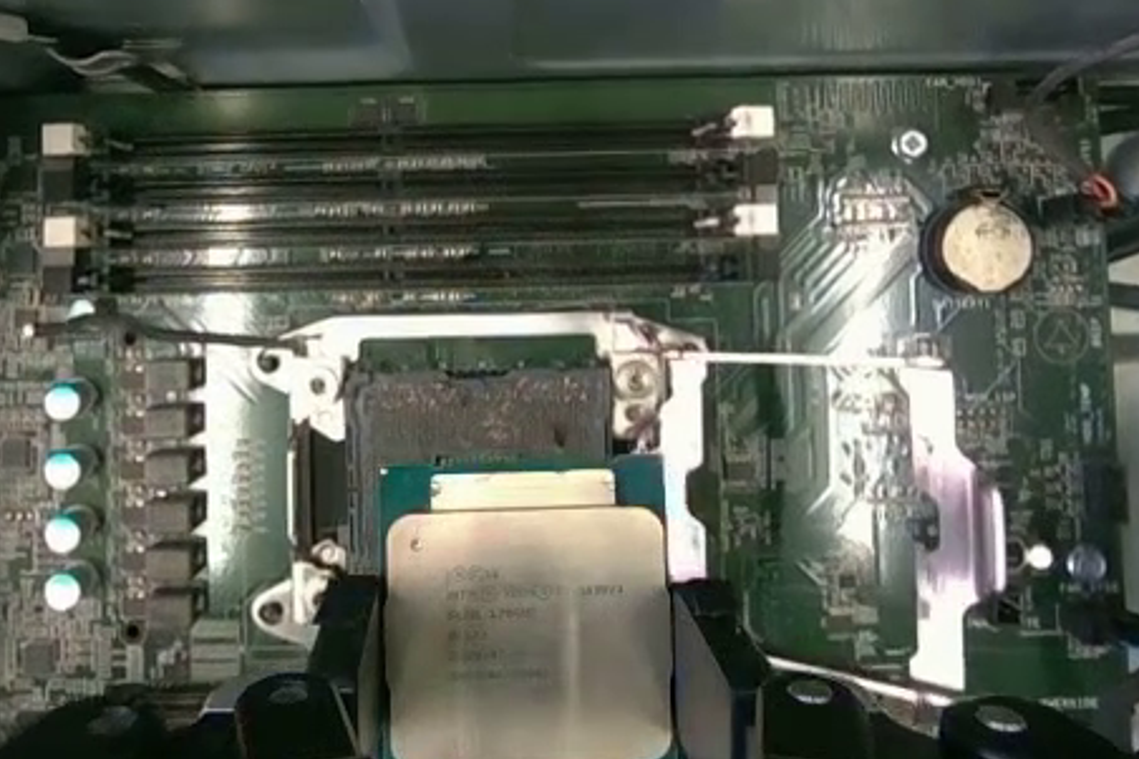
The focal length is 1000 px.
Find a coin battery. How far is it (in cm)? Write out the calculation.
Position in the image: (978, 240)
Edge pixels: (918, 240), (1034, 240)
Apparent span = 1034 - 918 = 116 px
Real span: about 2.4 cm
Depth = focal length * real span / apparent span = 1000 * 2.4 / 116 = 20.7 cm
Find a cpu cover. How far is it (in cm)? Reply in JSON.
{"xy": [928, 487], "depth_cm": 17.8}
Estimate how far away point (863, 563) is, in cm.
22.0
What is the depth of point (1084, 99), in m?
0.225
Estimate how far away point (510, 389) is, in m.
0.221
